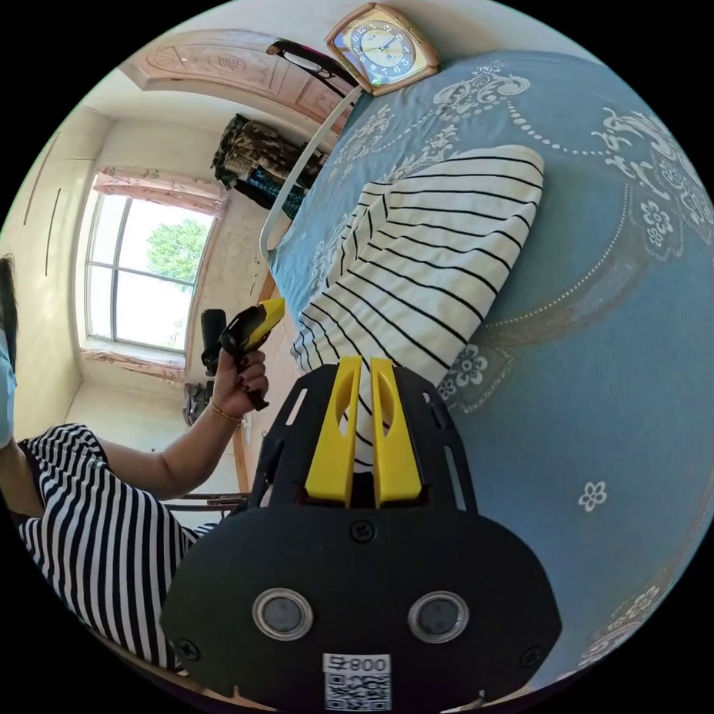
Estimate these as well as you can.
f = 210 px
Of point (318, 407) and point (403, 345), the more distant from the viewpoint is point (403, 345).
In the comparison between point (174, 372) and point (362, 312), the closer to the camera is point (362, 312).
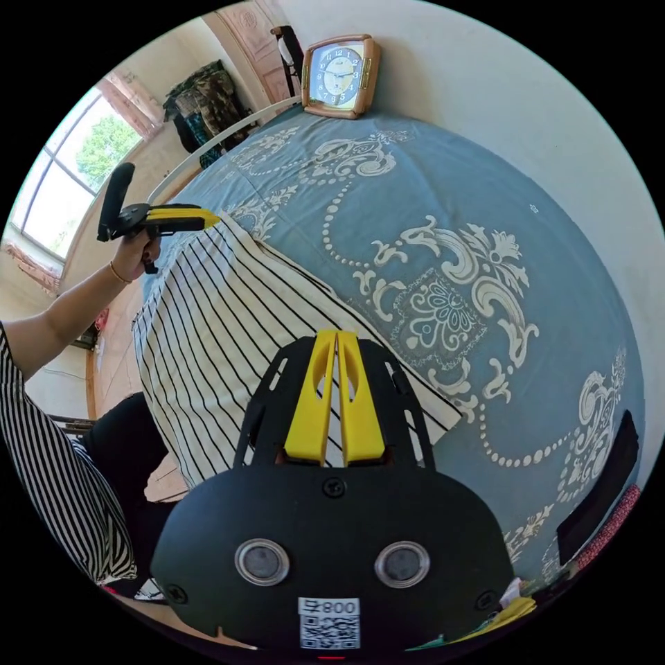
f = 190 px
In the comparison between point (456, 243) and point (185, 287), the closer to the camera is point (456, 243).
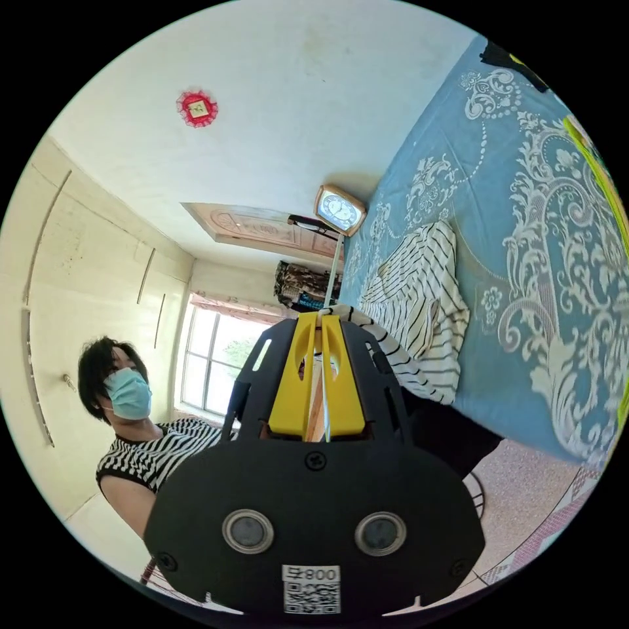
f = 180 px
In the comparison between point (305, 308) and point (451, 327), the closer to the camera is point (451, 327).
